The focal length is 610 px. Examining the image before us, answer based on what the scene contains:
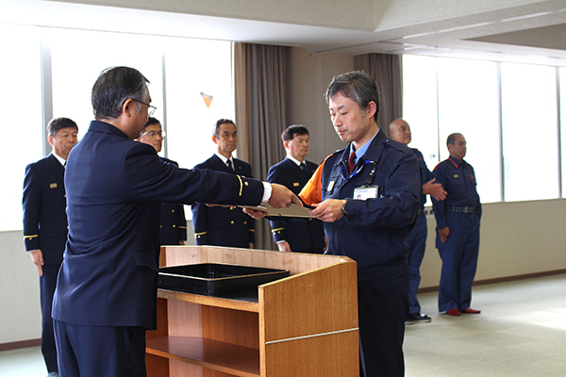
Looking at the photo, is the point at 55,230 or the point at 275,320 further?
the point at 55,230

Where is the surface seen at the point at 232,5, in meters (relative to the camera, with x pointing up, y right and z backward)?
(1.61, -0.44, -5.34)

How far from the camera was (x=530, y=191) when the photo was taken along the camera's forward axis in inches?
365

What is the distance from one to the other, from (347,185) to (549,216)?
7188mm

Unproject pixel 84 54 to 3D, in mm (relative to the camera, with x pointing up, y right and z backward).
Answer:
(1309, -1933, -5926)

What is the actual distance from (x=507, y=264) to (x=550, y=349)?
3.68 metres

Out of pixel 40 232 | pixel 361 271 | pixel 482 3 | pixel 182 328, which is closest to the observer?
pixel 361 271

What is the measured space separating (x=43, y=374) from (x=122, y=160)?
10.5ft

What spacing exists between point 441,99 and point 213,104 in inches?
132

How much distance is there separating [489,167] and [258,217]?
6683mm

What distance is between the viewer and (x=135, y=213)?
2.19 m

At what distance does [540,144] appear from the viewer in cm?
944

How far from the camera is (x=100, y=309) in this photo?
2.12 meters

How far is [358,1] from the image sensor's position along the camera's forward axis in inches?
238

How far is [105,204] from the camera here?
215 cm

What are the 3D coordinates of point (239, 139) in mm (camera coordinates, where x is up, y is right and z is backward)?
(531, -470, -6527)

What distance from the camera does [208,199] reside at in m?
2.25

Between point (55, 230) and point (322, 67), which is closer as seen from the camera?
point (55, 230)

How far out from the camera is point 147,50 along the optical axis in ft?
20.5

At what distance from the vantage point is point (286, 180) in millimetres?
5434

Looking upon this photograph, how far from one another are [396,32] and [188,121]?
2356 mm

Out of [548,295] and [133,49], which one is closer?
[133,49]

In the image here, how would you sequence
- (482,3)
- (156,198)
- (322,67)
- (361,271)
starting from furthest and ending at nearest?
(322,67) → (482,3) → (361,271) → (156,198)
